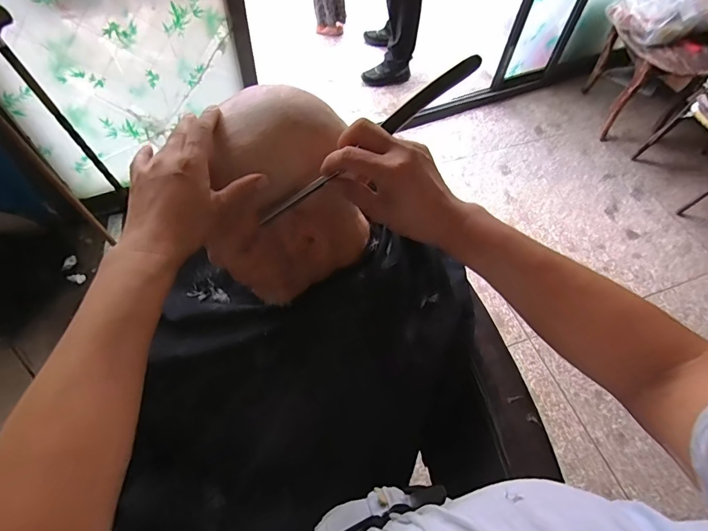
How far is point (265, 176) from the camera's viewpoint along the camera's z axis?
0.358 meters

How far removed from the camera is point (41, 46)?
1145mm

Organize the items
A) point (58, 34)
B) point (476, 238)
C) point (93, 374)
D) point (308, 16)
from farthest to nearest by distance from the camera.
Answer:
point (308, 16) > point (58, 34) > point (476, 238) > point (93, 374)

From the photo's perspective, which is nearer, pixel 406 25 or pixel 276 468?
pixel 276 468

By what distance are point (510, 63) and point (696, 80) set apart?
792mm

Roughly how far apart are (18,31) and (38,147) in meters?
0.366

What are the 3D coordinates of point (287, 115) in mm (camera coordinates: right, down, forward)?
(-59, -133, 363)

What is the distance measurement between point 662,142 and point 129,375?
2642mm

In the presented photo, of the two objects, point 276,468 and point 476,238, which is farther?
point 276,468

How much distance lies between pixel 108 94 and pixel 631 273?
2.032m

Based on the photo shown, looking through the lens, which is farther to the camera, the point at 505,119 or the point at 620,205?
the point at 505,119

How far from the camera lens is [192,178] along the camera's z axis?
324 millimetres

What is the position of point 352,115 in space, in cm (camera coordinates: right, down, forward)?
(-0.6, -72.9, 200.0)

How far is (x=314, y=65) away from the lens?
8.372 ft

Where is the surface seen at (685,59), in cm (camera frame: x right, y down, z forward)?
(138.7, -86.3, 172.3)

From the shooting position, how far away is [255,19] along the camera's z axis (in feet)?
7.796

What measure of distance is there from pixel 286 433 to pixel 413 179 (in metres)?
0.405

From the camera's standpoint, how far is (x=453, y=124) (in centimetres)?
202.1

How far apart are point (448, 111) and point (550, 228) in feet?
2.511

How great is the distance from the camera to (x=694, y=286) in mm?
1703

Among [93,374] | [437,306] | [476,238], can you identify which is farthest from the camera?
[437,306]

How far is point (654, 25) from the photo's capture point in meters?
1.696

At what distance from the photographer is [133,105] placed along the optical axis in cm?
139.0
